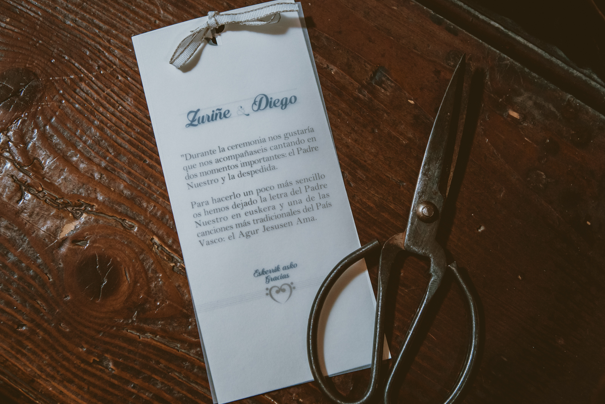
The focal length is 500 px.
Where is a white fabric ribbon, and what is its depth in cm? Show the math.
Position in the image: (227, 19)
Edges: (169, 61), (294, 3)
Apparent span = √((294 − 169)² + (61 − 3)²) = 138 px
Physical span ≈ 8.0 cm
Depth = focal length × physical span ÷ apparent span = 500 × 8.0 ÷ 138 = 29.0 cm
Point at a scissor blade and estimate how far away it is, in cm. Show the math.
Position in the image: (434, 169)
Edges: (416, 252), (464, 54)
Apparent span = √((464 − 416)² + (252 − 54)²) = 204 px
Physical span ≈ 11.0 cm
Depth = focal length × physical span ÷ apparent span = 500 × 11.0 ÷ 204 = 27.0 cm
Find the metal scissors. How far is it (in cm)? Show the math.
Position in the image: (389, 252)
Edges: (365, 403), (464, 55)
Apparent span = √((464 − 365)² + (403 − 55)²) = 362 px
Physical span ≈ 19.5 cm
Depth = focal length × physical span ÷ apparent span = 500 × 19.5 ÷ 362 = 26.9 cm
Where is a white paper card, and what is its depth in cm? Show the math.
Position in the image: (257, 202)
Edges: (205, 19), (295, 382)
Apparent span = √((295 − 205)² + (382 − 19)²) = 374 px
Physical span ≈ 21.6 cm
Depth = focal length × physical span ÷ apparent span = 500 × 21.6 ÷ 374 = 28.9 cm
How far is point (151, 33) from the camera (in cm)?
29.2
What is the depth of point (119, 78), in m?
0.291
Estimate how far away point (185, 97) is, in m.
0.293
